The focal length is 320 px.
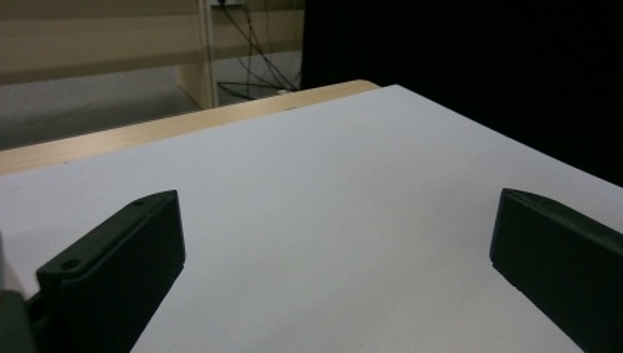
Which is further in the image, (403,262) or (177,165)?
(177,165)

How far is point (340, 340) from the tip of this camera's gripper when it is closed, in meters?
0.177

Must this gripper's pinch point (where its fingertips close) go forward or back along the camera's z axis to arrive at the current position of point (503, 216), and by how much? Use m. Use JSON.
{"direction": "back", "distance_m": 0.033}

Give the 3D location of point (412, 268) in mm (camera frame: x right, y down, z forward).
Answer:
(97, 88, 306)

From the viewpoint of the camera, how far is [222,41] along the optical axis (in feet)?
5.502

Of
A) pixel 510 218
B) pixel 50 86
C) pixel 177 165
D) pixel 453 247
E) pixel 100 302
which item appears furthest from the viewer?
pixel 50 86

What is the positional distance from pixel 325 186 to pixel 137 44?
4.817 ft

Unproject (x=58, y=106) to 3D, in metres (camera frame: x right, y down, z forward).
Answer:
(-1.454, -0.403, 1.814)

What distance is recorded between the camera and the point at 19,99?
1.819 meters

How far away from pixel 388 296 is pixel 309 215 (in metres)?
0.118

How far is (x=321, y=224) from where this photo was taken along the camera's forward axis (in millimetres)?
341

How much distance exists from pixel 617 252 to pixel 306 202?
314 millimetres

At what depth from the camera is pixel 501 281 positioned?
0.990ft

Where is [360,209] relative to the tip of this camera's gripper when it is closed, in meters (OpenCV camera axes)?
(0.047, 0.030, 0.253)

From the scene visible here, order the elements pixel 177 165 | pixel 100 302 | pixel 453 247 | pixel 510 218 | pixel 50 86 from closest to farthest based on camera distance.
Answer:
pixel 100 302
pixel 510 218
pixel 453 247
pixel 177 165
pixel 50 86

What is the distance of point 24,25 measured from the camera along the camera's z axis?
118.1cm

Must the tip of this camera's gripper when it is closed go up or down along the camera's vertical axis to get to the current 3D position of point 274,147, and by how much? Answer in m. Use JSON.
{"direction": "up", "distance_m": 0.049}

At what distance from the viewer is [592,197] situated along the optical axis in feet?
1.386

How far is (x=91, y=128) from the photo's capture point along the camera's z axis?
1.672 meters

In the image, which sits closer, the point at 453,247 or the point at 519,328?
the point at 519,328

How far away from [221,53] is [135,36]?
0.417 m

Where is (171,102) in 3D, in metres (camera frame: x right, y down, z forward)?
(-0.888, -0.473, 2.012)

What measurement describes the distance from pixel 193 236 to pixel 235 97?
6.326ft

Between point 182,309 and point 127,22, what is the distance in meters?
1.536

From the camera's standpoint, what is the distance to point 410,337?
25.1 cm

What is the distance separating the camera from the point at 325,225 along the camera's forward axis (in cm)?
34.1
